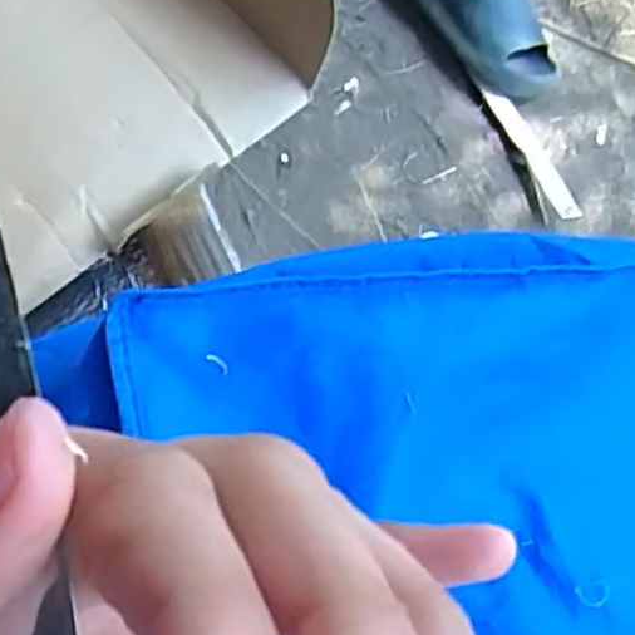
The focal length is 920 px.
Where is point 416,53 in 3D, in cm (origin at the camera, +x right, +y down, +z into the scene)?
(12.9, -35.2, 128.9)

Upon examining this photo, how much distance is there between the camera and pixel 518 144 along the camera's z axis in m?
1.23

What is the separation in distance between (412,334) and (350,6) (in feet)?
3.44

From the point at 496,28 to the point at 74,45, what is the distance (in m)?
0.85

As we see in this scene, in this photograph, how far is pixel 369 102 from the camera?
1250 mm

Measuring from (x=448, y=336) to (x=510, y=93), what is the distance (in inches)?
38.50

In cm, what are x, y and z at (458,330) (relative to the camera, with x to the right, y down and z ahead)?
(5.3, 0.6, 36.3)

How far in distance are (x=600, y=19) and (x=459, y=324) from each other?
3.767ft

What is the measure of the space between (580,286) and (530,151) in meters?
0.87

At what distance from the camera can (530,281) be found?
1.245ft

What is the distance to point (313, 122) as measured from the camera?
1232mm

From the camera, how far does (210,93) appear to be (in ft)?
1.78

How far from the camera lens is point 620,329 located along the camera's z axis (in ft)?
1.34

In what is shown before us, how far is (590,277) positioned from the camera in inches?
15.72

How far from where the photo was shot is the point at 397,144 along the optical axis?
1.22 metres

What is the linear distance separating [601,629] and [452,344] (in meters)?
0.13

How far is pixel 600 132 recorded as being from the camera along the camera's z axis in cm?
129.3

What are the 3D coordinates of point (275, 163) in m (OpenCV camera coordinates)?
(-0.055, -0.192, 1.181)
